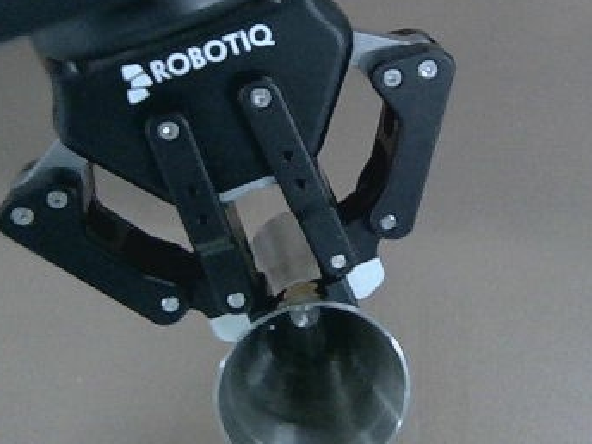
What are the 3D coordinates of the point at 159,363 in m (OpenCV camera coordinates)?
(-0.065, 0.068, 0.403)

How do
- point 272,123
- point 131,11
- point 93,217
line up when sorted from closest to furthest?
point 131,11, point 272,123, point 93,217

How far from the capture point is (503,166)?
39.9 cm

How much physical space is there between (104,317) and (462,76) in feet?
0.703

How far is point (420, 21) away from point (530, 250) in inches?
5.15

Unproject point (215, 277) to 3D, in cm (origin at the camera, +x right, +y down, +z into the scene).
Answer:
(-2.2, 1.5, 22.8)

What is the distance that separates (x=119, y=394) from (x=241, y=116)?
0.234 meters

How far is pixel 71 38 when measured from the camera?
18.2 centimetres

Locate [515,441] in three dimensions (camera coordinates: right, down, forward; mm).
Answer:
(110, 110, 398)

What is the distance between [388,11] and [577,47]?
10.1 cm

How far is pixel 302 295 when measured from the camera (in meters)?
0.232

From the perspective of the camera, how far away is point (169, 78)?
0.666ft

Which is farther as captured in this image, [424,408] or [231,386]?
[424,408]

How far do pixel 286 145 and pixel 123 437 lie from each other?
0.244 meters

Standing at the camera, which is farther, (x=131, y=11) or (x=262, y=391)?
(x=262, y=391)

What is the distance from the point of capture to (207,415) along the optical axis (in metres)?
0.402

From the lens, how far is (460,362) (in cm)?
39.9

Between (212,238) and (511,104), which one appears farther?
(511,104)

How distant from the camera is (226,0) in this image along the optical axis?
176mm

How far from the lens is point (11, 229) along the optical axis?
0.220 m

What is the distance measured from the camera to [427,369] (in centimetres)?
40.0

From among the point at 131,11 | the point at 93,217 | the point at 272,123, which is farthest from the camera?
the point at 93,217

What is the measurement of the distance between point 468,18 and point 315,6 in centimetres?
22.7
